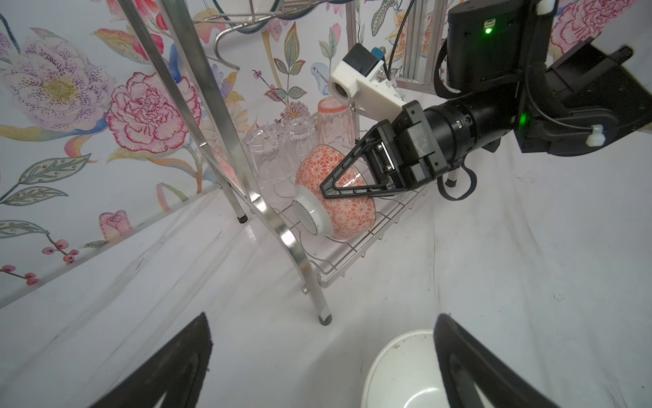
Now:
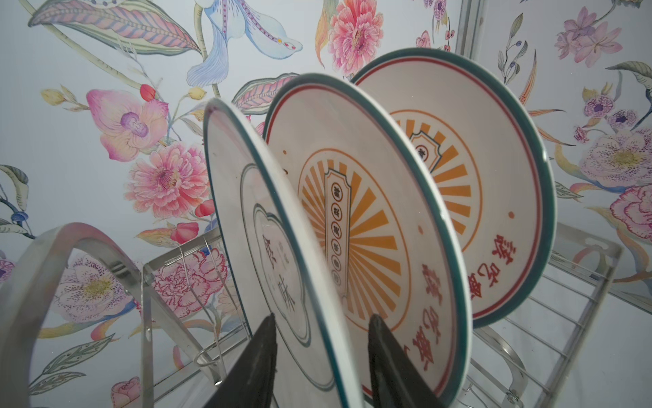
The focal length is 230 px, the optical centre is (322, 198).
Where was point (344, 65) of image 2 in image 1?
out of view
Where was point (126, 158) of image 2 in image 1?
out of view
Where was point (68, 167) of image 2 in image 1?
out of view
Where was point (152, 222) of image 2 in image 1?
[109, 19]
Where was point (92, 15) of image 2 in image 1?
out of view
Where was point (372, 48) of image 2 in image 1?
out of view
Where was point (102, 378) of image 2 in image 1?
[86, 203]
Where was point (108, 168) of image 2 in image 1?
out of view
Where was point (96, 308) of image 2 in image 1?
[64, 117]
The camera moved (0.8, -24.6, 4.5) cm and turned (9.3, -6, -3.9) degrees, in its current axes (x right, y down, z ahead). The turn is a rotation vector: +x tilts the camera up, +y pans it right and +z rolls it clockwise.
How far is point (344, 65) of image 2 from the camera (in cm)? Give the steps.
Same point in image 1: out of view, so can't triangulate
Depth by eye ≈ 44.7 cm
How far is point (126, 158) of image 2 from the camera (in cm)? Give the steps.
Same point in image 1: out of view, so can't triangulate
Depth by eye ≈ 32.1 cm
